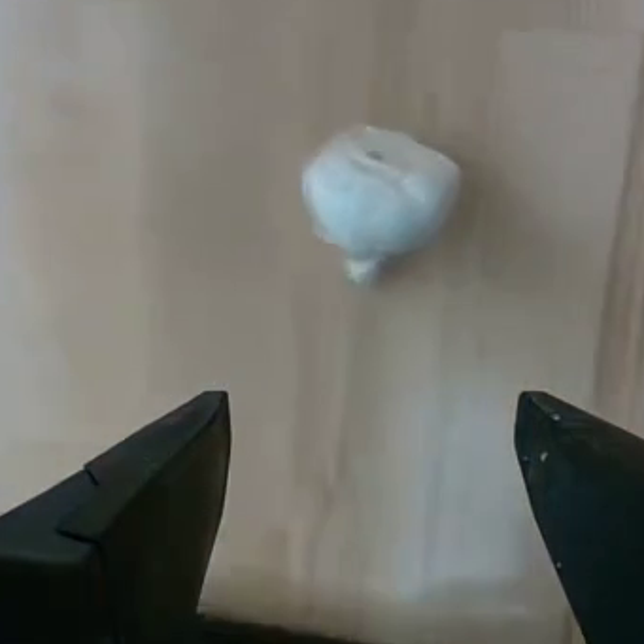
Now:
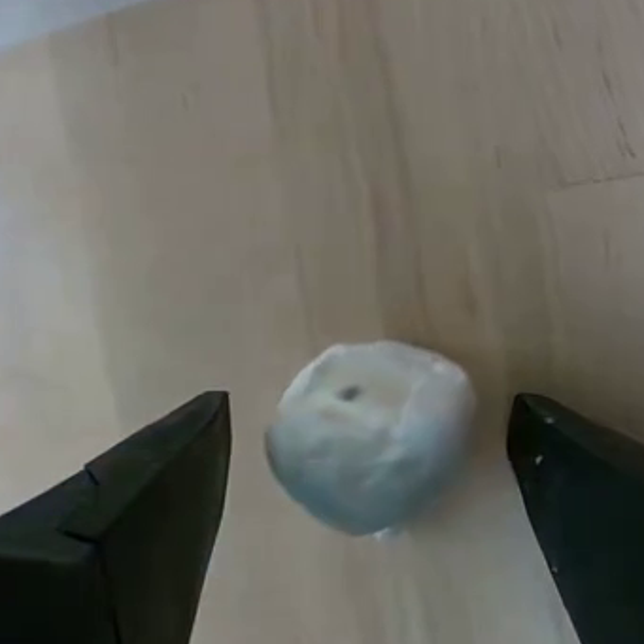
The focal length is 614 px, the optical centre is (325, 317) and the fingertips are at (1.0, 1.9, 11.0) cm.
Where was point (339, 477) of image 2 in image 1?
[358, 207]
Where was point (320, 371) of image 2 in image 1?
[354, 137]
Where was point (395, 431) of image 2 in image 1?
[406, 187]
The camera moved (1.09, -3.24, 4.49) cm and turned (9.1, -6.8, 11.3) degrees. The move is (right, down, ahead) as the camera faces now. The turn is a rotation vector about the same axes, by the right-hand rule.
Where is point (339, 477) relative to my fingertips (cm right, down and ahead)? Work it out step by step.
In image 1: (358, 207)
Lens distortion: small
Corrected for the turn = (358, 207) rotated by (-9.1, 6.8, -11.3) degrees = (418, 293)
Shift in y = 293 - 477 = -184 px
Pixels from centre = 293 - 317 = -24 px
Depth = (focal length * move down - pixels from centre * move ahead) / shift = (614 * (-3.24) - (-24) * 4.49) / (-184) = (-1989.36 - (-107.76)) / (-184) = -1881.6 / (-184) = 10.2 cm
Right of the camera = (x - centre x) * depth / focal length = (339 - 325) * 10.2 / 614 = 0.2 cm
Down from the camera = (y - centre y) * depth / focal length = (477 - 317) * 10.2 / 614 = 2.7 cm
From the fingertips = (right, down, depth) - fingertips = (0.2, 2.7, 10.2) - (1.0, 1.9, 11.0) = (-0.8, 0.8, -0.8) cm
Would closing now pinch that exact spot? yes
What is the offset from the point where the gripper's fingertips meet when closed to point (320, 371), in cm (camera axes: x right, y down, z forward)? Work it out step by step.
In image 1: (354, 137)
Lens distortion: small
Corrected for the turn = (354, 137) rotated by (-9.1, 6.8, -11.3) degrees = (399, 228)
Shift in y = 228 - 371 = -143 px
Pixels from centre = 228 - 317 = -89 px
Depth = (focal length * move down - pixels from centre * move ahead) / shift = (614 * (-3.24) - (-89) * 4.49) / (-143) = (-1989.36 - (-399.61)) / (-143) = -1589.75 / (-143) = 11.1 cm
Right of the camera = (x - centre x) * depth / focal length = (320 - 325) * 11.1 / 614 = -0.1 cm
Down from the camera = (y - centre y) * depth / focal length = (371 - 317) * 11.1 / 614 = 1.0 cm
From the fingertips = (right, down, depth) - fingertips = (-0.1, 1.0, 11.1) - (1.0, 1.9, 11.0) = (-1.1, -0.9, 0.1) cm
Would closing now pinch that exact spot? yes
